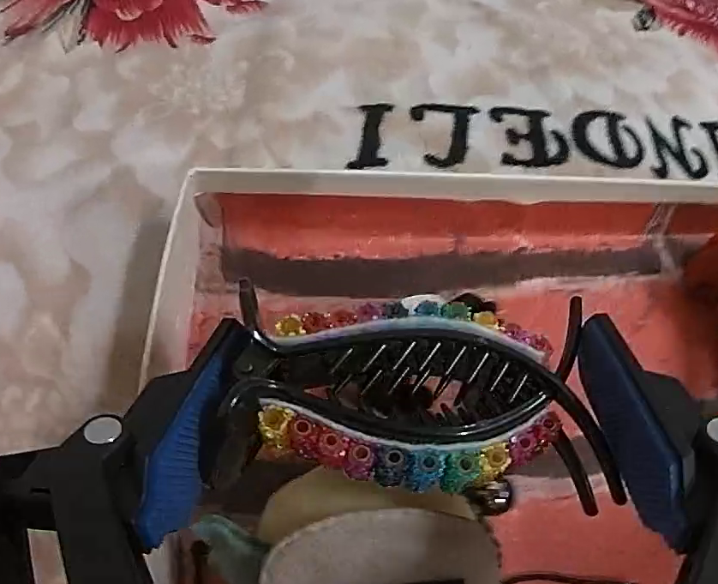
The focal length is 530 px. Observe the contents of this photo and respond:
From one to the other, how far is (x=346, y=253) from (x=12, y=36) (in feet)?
0.992

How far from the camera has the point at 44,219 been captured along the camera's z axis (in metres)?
0.201

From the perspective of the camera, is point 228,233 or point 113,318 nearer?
point 113,318

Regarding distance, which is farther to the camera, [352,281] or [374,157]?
[374,157]

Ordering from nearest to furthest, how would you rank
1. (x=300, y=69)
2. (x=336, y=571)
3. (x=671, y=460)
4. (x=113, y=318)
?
(x=671, y=460) < (x=336, y=571) < (x=113, y=318) < (x=300, y=69)

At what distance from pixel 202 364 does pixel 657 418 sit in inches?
3.22

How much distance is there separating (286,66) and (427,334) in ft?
0.746

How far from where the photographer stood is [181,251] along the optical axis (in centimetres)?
17.5

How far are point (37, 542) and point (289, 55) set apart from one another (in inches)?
10.83

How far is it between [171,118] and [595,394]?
23.0 centimetres

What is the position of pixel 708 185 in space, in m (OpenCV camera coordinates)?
(0.164, -0.044, 0.207)

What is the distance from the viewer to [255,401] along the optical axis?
0.101 m

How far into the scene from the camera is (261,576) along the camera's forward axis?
10.1cm

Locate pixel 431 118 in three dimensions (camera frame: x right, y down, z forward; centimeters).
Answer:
(3.7, -8.9, 26.1)

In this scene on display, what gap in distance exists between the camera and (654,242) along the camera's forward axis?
0.727ft

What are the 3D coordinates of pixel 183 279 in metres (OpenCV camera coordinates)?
(-0.060, -0.002, 0.176)

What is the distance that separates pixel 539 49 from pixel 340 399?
29.6 centimetres

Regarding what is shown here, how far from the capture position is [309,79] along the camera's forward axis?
0.274 m

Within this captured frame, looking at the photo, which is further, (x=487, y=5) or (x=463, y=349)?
(x=487, y=5)

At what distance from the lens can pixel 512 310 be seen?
0.651 feet

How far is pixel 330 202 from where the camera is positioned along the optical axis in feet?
0.643

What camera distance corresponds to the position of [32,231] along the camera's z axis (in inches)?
7.78

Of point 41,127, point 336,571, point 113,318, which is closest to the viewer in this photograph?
point 336,571
